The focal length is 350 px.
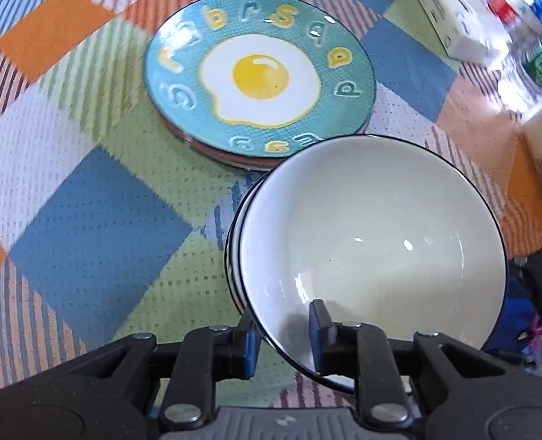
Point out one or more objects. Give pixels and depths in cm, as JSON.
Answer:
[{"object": "chequered cloth", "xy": [90, 230], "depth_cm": 25.2}, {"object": "white box", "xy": [454, 18], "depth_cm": 35.9}]

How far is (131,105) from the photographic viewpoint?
292 millimetres

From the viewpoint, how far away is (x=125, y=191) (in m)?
0.267

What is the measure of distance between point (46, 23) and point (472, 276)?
1.557ft

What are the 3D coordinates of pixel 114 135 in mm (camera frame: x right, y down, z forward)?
(-137, -74, 280)

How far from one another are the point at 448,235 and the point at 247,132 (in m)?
0.176

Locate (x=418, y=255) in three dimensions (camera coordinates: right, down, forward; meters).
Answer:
(0.071, 0.017, 0.160)

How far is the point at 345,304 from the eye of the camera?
0.152 metres

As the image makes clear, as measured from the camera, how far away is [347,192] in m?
0.160

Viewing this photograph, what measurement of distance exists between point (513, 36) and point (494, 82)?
8.0 centimetres

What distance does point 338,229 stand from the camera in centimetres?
15.9

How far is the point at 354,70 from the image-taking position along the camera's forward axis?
30.0 centimetres

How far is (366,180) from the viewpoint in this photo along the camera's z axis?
0.160m

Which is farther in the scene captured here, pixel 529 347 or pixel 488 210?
pixel 529 347

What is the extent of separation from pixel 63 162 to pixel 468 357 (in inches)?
12.18

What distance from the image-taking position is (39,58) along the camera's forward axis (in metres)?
0.292

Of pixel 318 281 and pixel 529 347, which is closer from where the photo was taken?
pixel 318 281

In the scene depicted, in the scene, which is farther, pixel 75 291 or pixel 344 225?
pixel 75 291
